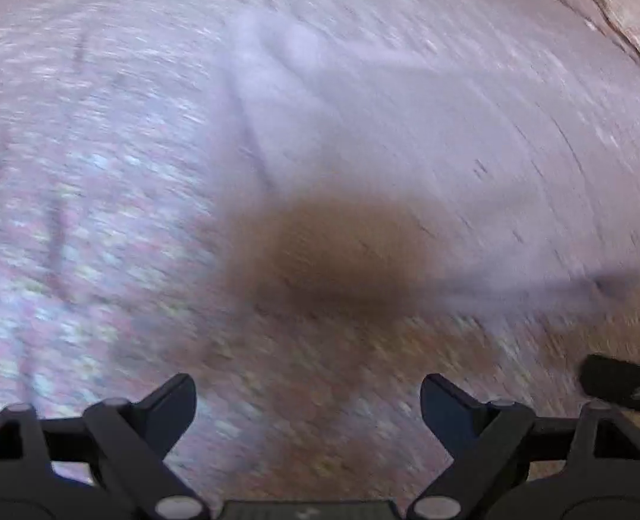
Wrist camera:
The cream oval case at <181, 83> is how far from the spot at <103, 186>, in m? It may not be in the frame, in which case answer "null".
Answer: null
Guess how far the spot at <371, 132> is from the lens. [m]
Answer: 0.280
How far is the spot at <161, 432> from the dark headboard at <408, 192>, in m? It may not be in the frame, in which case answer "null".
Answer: null
